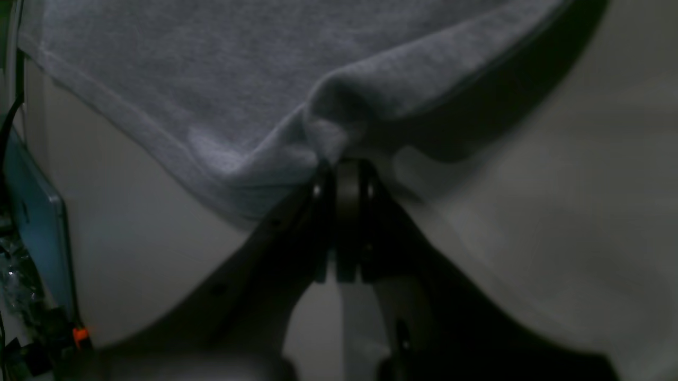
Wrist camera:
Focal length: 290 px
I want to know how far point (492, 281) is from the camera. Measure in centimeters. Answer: It's roughly 10.1 cm from the lens.
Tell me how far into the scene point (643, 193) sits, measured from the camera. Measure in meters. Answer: Estimated at 0.076 m.
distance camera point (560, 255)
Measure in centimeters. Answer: 8.9 cm.
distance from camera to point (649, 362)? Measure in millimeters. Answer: 83 mm.
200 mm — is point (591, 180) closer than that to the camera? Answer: yes
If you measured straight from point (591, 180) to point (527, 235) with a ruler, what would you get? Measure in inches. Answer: Roughly 0.9 in in a straight line.
